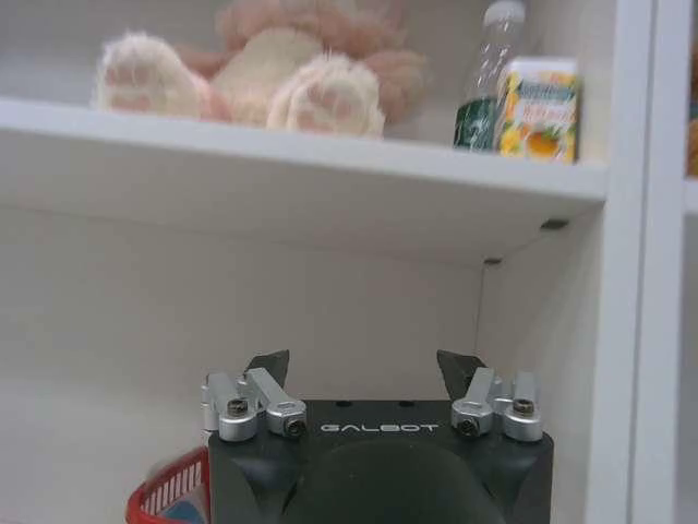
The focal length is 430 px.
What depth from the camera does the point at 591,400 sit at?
20.0 cm

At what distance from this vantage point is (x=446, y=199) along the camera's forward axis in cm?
24.6

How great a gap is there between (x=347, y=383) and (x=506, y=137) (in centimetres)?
28.3

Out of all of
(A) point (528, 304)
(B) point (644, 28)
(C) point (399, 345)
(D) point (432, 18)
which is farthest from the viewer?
(D) point (432, 18)

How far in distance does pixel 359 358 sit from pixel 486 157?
273 millimetres

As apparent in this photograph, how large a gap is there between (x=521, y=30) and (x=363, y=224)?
0.671ft

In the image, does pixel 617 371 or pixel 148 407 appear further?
pixel 148 407

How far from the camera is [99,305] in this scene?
465 mm

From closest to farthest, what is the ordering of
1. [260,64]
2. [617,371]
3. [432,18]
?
1. [617,371]
2. [260,64]
3. [432,18]

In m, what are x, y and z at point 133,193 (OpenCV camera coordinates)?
(-0.171, -0.058, 0.346)

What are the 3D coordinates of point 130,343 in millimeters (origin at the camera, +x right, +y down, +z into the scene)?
(-229, 84, 457)

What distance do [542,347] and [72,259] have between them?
1.573 feet

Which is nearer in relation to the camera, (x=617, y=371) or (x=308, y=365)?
(x=617, y=371)

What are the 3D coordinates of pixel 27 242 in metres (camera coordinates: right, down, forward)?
(-0.359, -0.025, 0.482)

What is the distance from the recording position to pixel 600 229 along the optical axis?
0.213 m

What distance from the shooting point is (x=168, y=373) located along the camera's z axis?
44.9cm

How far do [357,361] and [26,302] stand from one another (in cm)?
37.2

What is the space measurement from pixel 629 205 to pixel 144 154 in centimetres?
26.3

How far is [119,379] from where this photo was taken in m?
0.452

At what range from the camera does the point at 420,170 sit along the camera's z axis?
21.9 centimetres

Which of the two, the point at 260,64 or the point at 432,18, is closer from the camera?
the point at 260,64

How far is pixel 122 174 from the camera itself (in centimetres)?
29.2

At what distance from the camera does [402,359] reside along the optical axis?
0.436m
